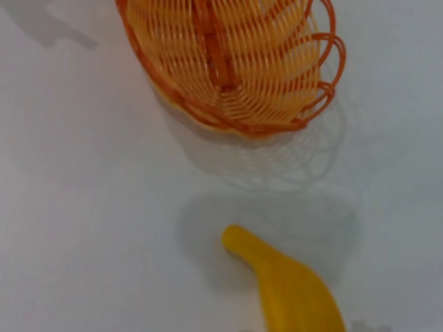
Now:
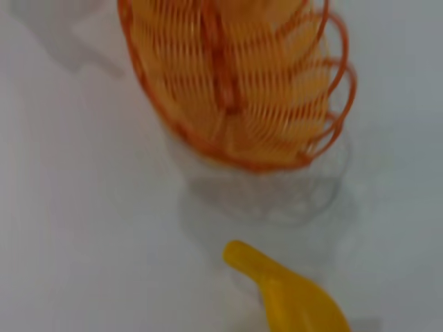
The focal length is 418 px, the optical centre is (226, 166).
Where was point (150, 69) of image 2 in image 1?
[146, 48]
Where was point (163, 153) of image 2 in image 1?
[163, 130]
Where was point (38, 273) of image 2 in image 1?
[47, 244]
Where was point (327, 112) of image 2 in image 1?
[318, 82]
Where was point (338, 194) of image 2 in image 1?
[334, 163]
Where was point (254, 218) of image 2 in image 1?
[254, 188]
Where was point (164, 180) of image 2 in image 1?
[165, 155]
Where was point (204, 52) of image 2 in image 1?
[197, 35]
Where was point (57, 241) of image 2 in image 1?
[64, 214]
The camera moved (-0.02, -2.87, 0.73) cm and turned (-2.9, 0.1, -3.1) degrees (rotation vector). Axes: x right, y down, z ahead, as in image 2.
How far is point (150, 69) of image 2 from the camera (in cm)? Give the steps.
In image 1: (146, 48)
Lens distortion: small
With the camera's turn undone = (146, 48) rotated by (2.9, -0.1, 3.1) degrees = (151, 20)
Shift in y = 20 − 69 = -49 px
Pixels from centre = 20 − 166 = -146 px
Depth = (focal length × move down − pixels from centre × move ahead) ÷ shift = (418 × (-2.87) − (-146) × 0.73) ÷ (-49) = (-1199.66 − (-106.58)) ÷ (-49) = -1093.08 ÷ (-49) = 22.3 cm
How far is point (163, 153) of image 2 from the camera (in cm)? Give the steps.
In image 1: (163, 130)
Lens distortion: small
With the camera's turn undone = (163, 130) rotated by (2.9, -0.1, 3.1) degrees = (165, 105)
Shift in y = 105 − 153 = -48 px
Pixels from centre = 105 − 166 = -61 px
Depth = (focal length × move down − pixels from centre × move ahead) ÷ shift = (418 × (-2.87) − (-61) × 0.73) ÷ (-48) = (-1199.66 − (-44.53)) ÷ (-48) = -1155.13 ÷ (-48) = 24.1 cm
